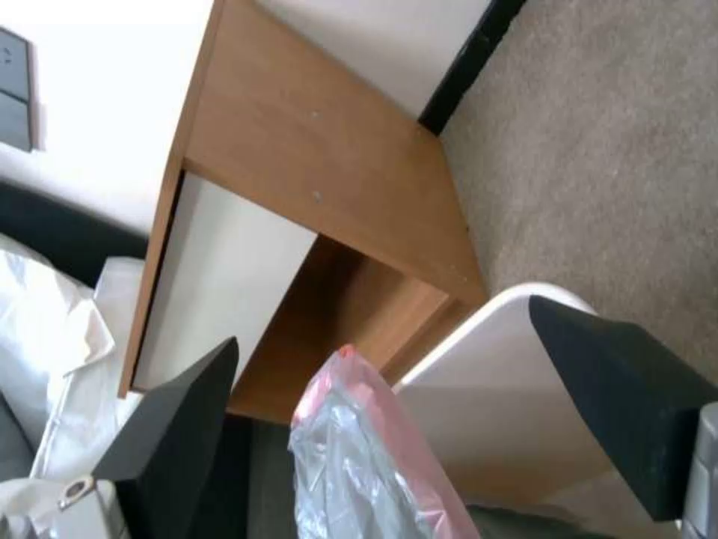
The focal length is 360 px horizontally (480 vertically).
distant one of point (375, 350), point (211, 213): point (375, 350)
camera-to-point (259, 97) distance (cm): 43.9
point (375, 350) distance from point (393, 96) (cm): 35.0
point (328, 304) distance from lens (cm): 82.5
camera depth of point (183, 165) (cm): 33.7
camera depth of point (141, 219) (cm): 78.2
